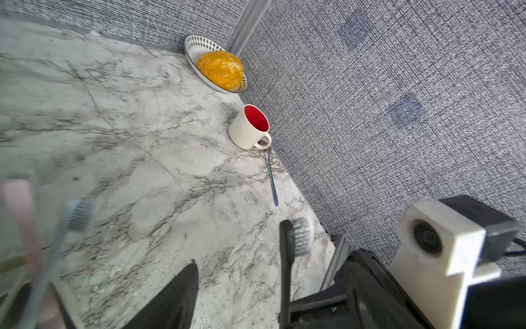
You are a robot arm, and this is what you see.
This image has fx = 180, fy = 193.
Query: remaining fingertip advance to the red-lined white mug at pixel (245, 133)?
1) 19.6 centimeters
2) 10.1 centimeters
3) 5.2 centimeters
4) 38.0 centimeters
Result: 4) 38.0 centimeters
Query: Looking at the gripper, is the red-lined white mug at pixel (245, 133) off to its left or its right?
1) left
2) right
Result: 1) left
Query: What is the lateral distance, with direction, from the gripper tips to the spoon at pixel (271, 176)?
Result: Right 0.7 centimeters.
